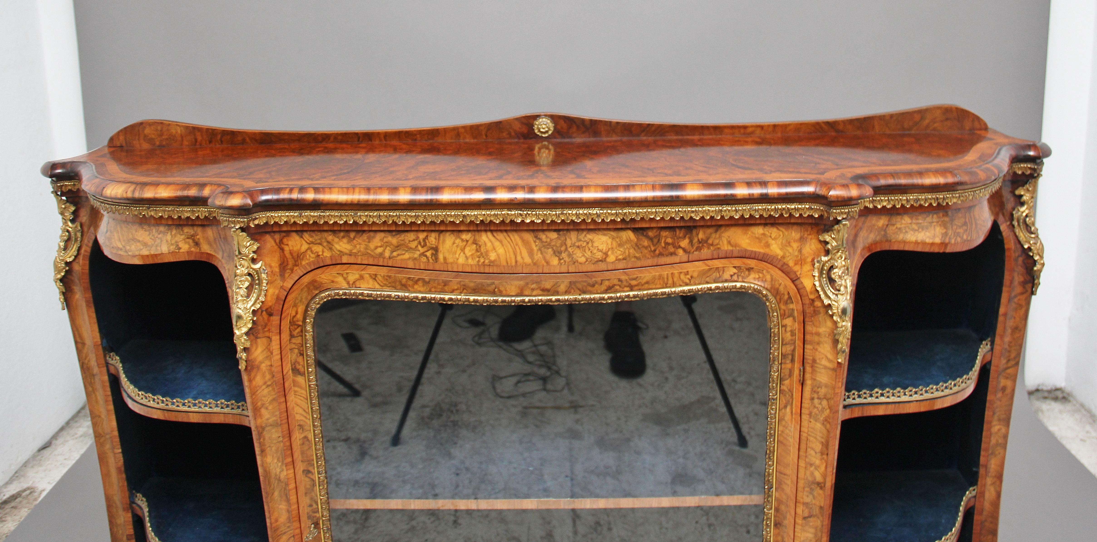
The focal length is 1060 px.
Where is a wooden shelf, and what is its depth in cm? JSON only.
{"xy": [912, 370], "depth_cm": 169.3}
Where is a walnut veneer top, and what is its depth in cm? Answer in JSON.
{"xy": [550, 167], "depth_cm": 160.1}
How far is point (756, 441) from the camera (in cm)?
159.3
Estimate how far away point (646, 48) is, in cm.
212.6
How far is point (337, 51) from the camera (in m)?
2.161
